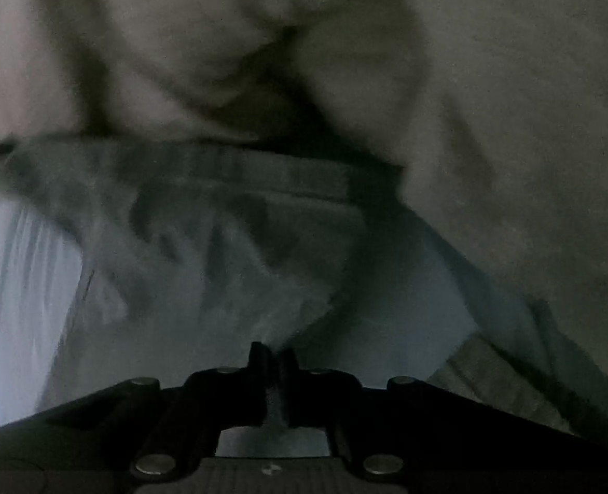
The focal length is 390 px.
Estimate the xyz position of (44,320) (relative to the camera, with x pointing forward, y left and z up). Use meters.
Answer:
(0.315, 0.258, -0.072)

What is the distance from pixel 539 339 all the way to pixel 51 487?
0.141 meters

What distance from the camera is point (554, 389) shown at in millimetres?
107

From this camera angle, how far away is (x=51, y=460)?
0.046 meters

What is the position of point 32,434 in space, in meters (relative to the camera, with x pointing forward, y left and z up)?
(0.051, 0.049, -0.034)

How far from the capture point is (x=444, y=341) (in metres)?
0.127

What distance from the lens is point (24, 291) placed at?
36.8 centimetres

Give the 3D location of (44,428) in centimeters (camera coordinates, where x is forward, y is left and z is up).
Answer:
(5.3, 4.8, -3.4)

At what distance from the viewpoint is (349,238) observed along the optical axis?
0.151 meters

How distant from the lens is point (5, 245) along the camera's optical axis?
0.469 metres

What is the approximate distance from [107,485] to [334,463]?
37 millimetres

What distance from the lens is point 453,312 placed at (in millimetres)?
128

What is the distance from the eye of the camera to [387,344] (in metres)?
0.135

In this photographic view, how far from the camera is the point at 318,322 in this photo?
14.8 cm
